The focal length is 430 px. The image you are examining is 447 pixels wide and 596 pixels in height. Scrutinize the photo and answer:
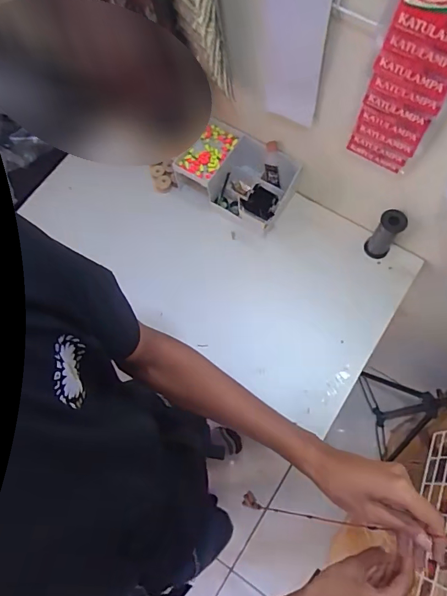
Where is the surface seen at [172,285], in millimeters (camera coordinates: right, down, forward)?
(-108, -28, 913)

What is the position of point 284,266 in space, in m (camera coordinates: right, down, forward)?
(0.128, -0.065, 0.904)

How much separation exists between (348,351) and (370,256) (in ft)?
0.69

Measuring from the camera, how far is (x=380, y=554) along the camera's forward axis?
51.1 cm

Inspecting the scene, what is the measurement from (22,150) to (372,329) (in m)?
0.86

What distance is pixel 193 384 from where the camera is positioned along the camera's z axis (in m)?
0.51

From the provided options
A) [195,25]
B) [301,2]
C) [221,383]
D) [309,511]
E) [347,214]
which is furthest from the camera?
[309,511]

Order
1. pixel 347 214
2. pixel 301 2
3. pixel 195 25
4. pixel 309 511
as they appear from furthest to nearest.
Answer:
1. pixel 309 511
2. pixel 347 214
3. pixel 195 25
4. pixel 301 2

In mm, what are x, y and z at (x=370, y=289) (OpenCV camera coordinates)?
(296, -17, 866)

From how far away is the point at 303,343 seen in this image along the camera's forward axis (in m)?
0.84

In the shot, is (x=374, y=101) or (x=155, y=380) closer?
(x=155, y=380)

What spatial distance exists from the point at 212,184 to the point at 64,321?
0.65 meters

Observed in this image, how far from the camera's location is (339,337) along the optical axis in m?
0.84

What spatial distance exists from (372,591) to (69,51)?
49.28 inches

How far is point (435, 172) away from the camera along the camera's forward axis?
708mm

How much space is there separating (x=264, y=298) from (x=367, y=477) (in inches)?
19.00

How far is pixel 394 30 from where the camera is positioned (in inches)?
19.83

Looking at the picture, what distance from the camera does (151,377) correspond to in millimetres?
511

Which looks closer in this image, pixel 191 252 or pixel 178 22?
pixel 178 22

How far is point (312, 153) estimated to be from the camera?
2.766ft

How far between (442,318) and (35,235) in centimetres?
92.8

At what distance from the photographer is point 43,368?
0.31 m

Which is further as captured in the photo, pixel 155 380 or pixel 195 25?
pixel 195 25
